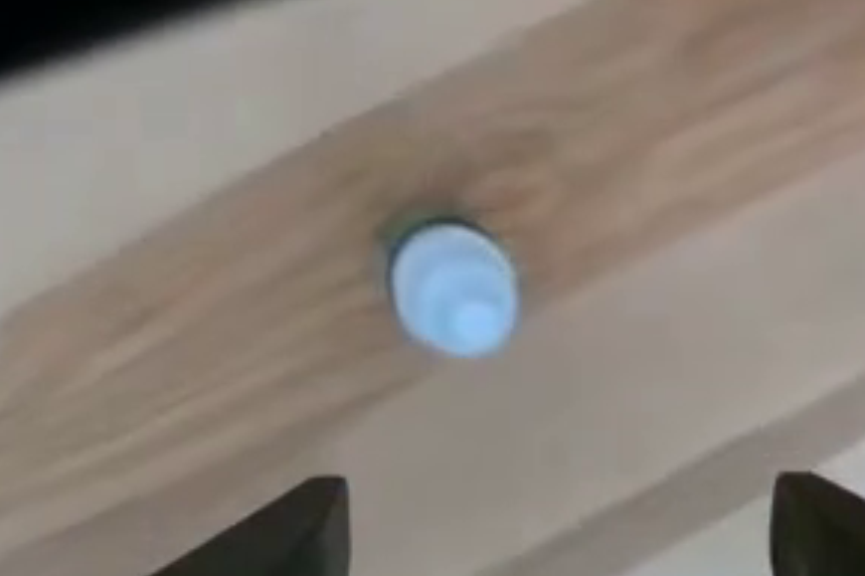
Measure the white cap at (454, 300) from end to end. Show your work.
Actual size ≈ 1.9 cm
Edge pixels: (454, 225), (454, 353)
Apparent size = 353 − 225 = 128 px
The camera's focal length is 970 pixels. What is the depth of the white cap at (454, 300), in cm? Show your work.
Depth = focal length × actual size ÷ apparent size = 970 × 1.9 ÷ 128 = 14.4 cm
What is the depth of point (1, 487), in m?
0.175
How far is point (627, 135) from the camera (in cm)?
17.4
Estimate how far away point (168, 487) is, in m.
0.180
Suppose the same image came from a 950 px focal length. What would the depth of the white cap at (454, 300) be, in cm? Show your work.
Depth = focal length × actual size ÷ apparent size = 950 × 1.9 ÷ 128 = 14.1 cm
